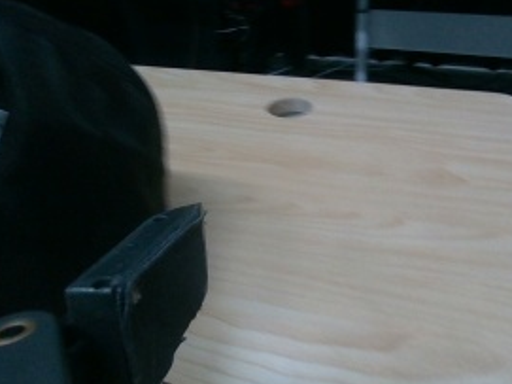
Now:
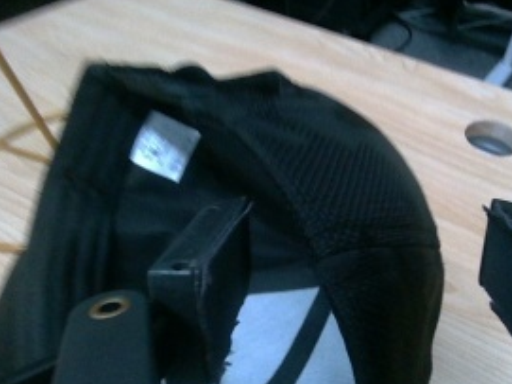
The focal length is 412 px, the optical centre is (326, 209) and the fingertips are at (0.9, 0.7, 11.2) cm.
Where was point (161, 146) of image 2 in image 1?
out of view
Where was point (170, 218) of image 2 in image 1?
out of view
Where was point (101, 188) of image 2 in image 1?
out of view
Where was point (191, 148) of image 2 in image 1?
[2, 124]
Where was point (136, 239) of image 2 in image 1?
out of view
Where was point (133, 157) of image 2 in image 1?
out of view
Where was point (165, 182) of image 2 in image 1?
out of view
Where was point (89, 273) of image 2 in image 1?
out of view
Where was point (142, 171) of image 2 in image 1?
out of view
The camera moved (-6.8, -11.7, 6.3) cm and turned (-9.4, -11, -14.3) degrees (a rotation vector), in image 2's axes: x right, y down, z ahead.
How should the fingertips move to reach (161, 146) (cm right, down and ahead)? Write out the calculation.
Match in image 1: out of view, so can't triangulate
Depth ≈ 22.1 cm
Right of the camera = (x - centre x) · depth / focal length = (161 - 326) · 22.1 / 412 = -8.9 cm
Down from the camera = (y - centre y) · depth / focal length = (146 - 209) · 22.1 / 412 = -3.4 cm
From the fingertips = (right, down, depth) - fingertips = (-8.9, -3.4, 22.1) - (0.9, 0.7, 11.2) = (-9.8, -4.1, 10.9) cm
Between the fingers? no
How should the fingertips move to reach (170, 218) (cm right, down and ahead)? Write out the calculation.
Match in image 1: out of view, so can't triangulate
Depth ≈ 22.4 cm
Right of the camera = (x - centre x) · depth / focal length = (170 - 326) · 22.4 / 412 = -8.5 cm
Down from the camera = (y - centre y) · depth / focal length = (218 - 209) · 22.4 / 412 = 0.5 cm
From the fingertips = (right, down, depth) - fingertips = (-8.5, 0.5, 22.4) - (0.9, 0.7, 11.2) = (-9.4, -0.2, 11.2) cm
Between the fingers? no
